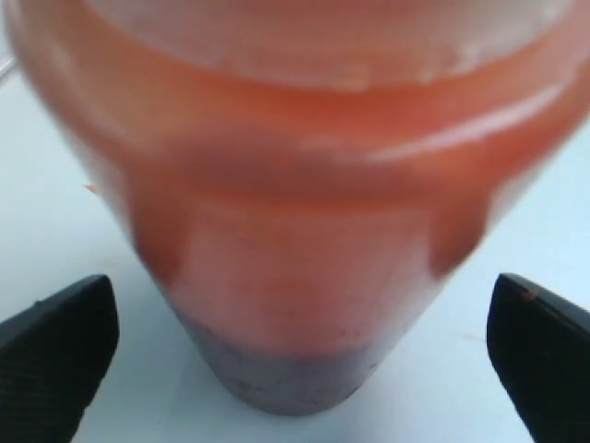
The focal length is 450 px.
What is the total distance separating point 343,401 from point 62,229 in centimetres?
13.4

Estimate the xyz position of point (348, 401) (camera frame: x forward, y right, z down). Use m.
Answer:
(0.165, 0.020, 0.072)

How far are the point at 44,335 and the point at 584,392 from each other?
0.308 ft

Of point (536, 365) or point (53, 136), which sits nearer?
point (536, 365)

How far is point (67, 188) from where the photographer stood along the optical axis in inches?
8.08

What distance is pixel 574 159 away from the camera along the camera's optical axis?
22.6 cm

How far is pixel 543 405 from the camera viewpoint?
88 millimetres

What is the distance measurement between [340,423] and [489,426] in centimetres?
5.3

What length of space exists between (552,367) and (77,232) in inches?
7.02

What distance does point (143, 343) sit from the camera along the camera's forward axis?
0.17 m

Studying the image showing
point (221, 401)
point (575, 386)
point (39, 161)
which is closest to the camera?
point (575, 386)

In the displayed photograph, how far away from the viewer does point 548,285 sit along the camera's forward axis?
192 millimetres

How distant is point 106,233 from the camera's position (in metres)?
0.20

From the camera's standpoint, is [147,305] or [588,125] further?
[588,125]

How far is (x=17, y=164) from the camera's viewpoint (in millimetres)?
210

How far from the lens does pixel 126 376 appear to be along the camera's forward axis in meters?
0.17

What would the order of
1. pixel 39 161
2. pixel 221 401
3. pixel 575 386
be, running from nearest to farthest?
pixel 575 386
pixel 221 401
pixel 39 161

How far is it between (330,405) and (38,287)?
0.12m

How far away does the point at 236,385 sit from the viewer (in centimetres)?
13.6

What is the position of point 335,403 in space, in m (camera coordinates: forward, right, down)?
(0.157, 0.014, 0.069)

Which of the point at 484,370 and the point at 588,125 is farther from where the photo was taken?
the point at 588,125

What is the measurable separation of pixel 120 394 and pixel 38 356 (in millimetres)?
95

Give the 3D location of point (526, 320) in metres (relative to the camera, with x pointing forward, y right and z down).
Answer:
(0.094, 0.047, 0.024)
